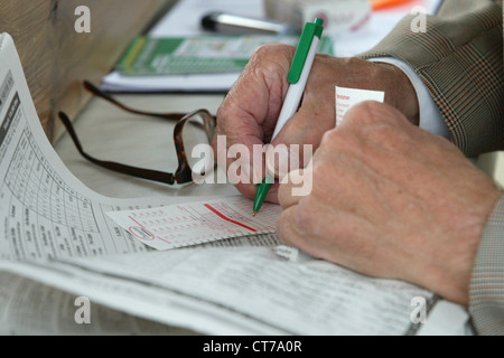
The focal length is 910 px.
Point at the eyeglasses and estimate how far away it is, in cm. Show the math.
Pixel: (182, 139)
Edge pixels: (65, 128), (208, 144)
Size in pixels = sqrt((208 - 65)^2 + (144 - 128)^2) = 144 px
True size: about 10.0 cm
Distance from the camera = focal length * true size / size in pixels = 910 * 10.0 / 144 = 63.2 cm
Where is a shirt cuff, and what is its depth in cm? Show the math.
Pixel: (423, 100)
Edge pixels: (392, 57), (448, 139)
Size in pixels = sqrt((448 - 392)^2 + (139 - 57)^2) = 99 px
True size: about 6.4 cm
Distance from the camera = focal length * true size / size in pixels = 910 * 6.4 / 99 = 58.8 cm
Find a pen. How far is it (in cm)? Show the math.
Pixel: (294, 90)
Edge pixels: (255, 213), (316, 18)
Size in pixels = sqrt((316 - 255)^2 + (213 - 18)^2) = 204 px
True size: about 12.5 cm
Distance from the camera = focal length * true size / size in pixels = 910 * 12.5 / 204 = 55.8 cm
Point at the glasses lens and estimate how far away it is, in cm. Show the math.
Pixel: (198, 143)
Edge pixels: (197, 112), (201, 175)
Size in pixels = sqrt((201 - 197)^2 + (175 - 112)^2) = 63 px
True size: about 4.4 cm
Distance from the camera = focal length * true size / size in pixels = 910 * 4.4 / 63 = 63.6 cm
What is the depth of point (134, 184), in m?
0.587
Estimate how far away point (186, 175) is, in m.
0.585
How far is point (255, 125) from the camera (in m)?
0.558
